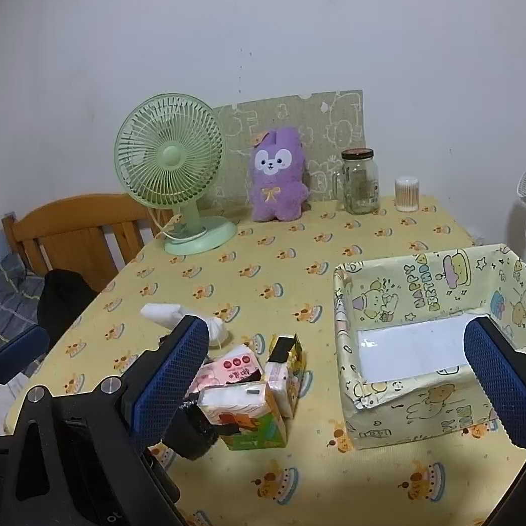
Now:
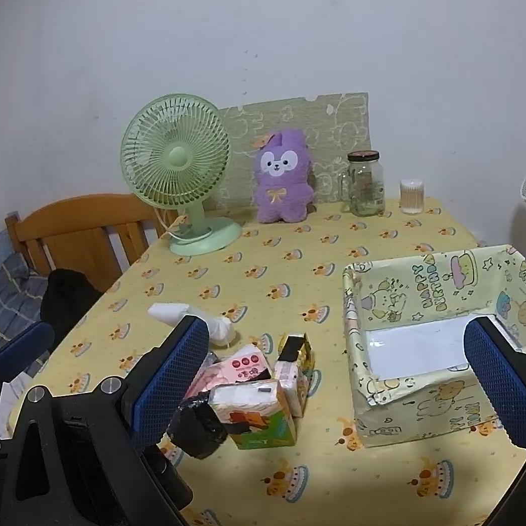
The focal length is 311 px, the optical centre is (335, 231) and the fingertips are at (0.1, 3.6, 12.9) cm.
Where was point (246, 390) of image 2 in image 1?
[235, 392]
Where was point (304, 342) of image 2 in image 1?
[294, 343]
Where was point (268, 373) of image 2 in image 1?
[259, 374]
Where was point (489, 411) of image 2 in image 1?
[482, 413]
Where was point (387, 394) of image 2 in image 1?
[374, 397]
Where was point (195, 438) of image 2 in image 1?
[188, 439]
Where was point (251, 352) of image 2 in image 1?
[242, 353]
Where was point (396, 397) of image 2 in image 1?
[384, 400]
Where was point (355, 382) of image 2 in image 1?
[342, 385]
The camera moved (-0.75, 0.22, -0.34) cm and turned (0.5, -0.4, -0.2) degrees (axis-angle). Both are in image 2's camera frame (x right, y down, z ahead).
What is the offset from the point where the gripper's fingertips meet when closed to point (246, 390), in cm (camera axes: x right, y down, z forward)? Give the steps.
Match in image 1: (235, 392)
Lens distortion: too large to triangulate
Estimated depth ≈ 20.8 cm
Right of the camera ≈ -6.8 cm
Down from the camera ≈ 12.1 cm
From the fingertips = (right, down, depth) - fingertips = (-6.8, 12.1, 20.8) - (0.1, 3.6, 12.9) = (-6.9, 8.5, 7.9) cm
Between the fingers? no
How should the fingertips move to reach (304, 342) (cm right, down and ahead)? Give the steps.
Match in image 1: (294, 343)
Lens distortion: small
Corrected for the turn = (294, 343) rotated by (-0.5, 0.4, 0.2) degrees = (296, 346)
Parallax in x = 296 - 304 = -8 px, too small to triangulate
Estimated depth ≈ 29.1 cm
Right of the camera ≈ -3.0 cm
Down from the camera ≈ 10.9 cm
From the fingertips = (right, down, depth) - fingertips = (-3.0, 10.9, 29.1) - (0.1, 3.6, 12.9) = (-3.1, 7.3, 16.2) cm
Between the fingers? no
